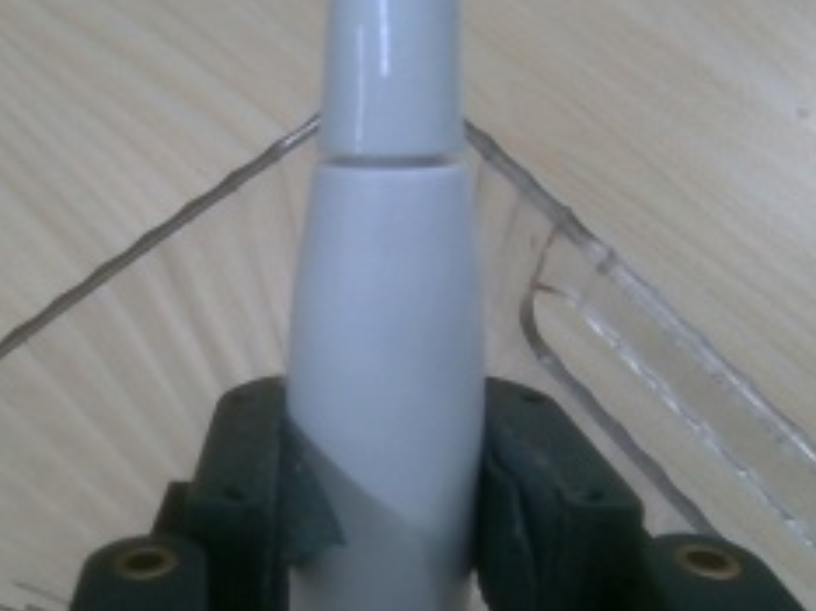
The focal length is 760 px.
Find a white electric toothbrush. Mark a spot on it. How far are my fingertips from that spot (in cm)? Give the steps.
Where the fingertips would meet: pixel (368, 431), depth ≈ 11.2 cm
White electric toothbrush: pixel (385, 326), depth ≈ 8.2 cm
Forward = object depth − fingertip depth = 8.2 − 11.2 = -3.0 cm
Right of the fingertips ≈ -0.1 cm
Down from the fingertips ≈ -1.3 cm
Distance = √(forward² + right² + down²) = √((-3.0)² + (-0.1)² + (-1.3)²) = 3.3 cm
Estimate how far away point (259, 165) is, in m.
0.228
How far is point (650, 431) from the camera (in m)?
0.186
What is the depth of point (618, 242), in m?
0.207
